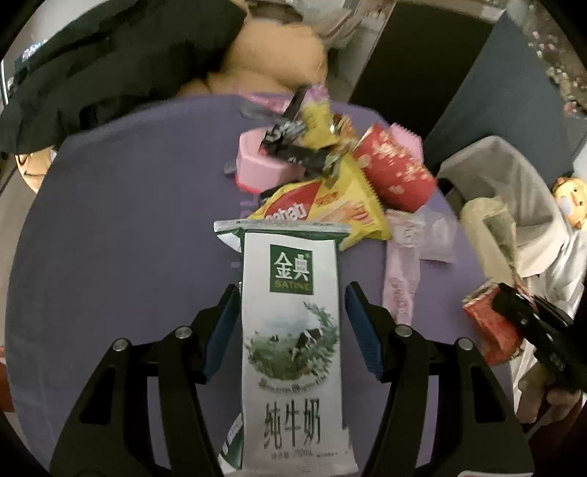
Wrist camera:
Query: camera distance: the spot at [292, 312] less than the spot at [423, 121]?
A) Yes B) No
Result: A
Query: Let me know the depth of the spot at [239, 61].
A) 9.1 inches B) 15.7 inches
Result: B
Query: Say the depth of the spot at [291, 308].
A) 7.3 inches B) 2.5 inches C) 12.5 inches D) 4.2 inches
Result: D
